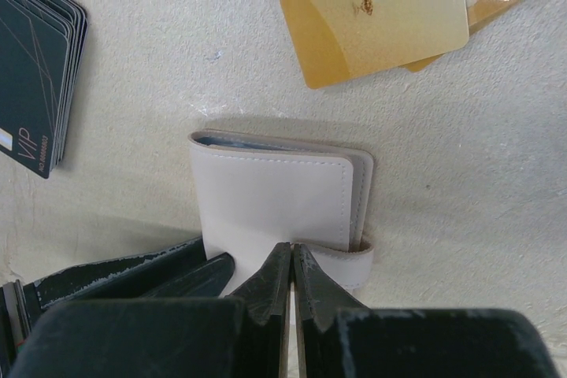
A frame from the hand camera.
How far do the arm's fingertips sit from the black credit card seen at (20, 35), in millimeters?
about 147 mm
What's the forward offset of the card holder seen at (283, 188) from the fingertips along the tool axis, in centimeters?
about 1.9 cm
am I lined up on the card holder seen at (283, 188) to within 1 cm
no
